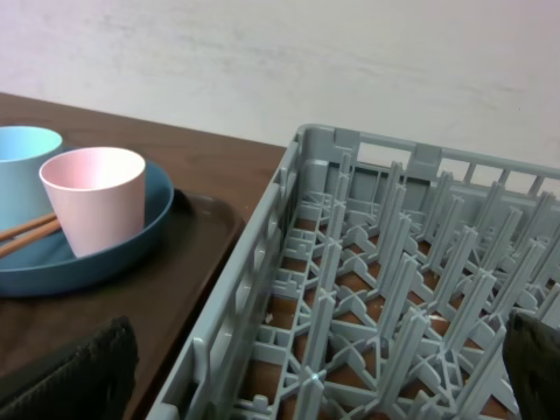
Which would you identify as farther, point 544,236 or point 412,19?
point 412,19

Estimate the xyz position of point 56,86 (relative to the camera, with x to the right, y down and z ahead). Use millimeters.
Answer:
(-378, -209, 670)

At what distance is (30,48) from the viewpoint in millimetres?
645

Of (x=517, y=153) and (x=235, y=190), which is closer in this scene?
(x=235, y=190)

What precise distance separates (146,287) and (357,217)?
0.776ft

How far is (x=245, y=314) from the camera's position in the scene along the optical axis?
0.789 ft

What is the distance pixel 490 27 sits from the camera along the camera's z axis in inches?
18.90

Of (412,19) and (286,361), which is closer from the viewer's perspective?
(286,361)

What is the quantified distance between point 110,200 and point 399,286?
0.22 meters

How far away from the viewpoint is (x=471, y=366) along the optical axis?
269 millimetres

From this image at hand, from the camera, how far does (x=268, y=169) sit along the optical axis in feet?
1.80

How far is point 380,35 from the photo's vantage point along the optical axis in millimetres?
517

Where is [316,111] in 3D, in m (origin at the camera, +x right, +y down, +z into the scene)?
(0.059, -0.155, 0.591)

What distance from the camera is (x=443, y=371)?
0.858 feet

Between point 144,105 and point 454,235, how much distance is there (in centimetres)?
53.0

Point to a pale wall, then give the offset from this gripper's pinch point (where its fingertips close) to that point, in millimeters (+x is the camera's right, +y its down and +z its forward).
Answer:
(408, 58), offset (176, -250, 428)

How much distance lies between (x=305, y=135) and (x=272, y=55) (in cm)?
21.1

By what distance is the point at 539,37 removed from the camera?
47.2cm
